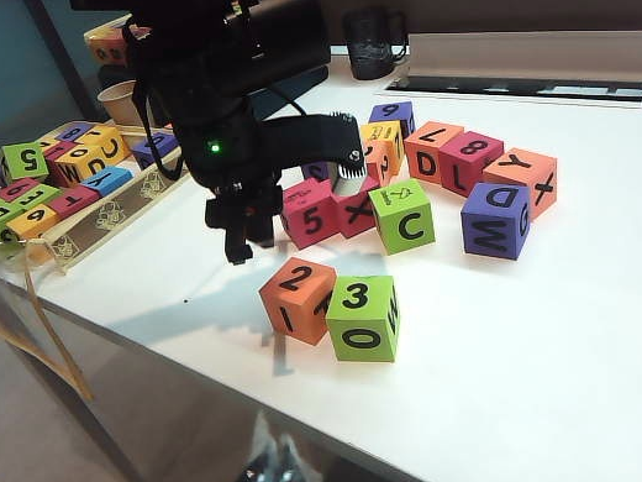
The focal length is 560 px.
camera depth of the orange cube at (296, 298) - 477mm.
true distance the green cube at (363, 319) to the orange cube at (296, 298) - 67mm.
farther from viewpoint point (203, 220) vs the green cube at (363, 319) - Point (203, 220).
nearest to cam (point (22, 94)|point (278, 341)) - Point (278, 341).
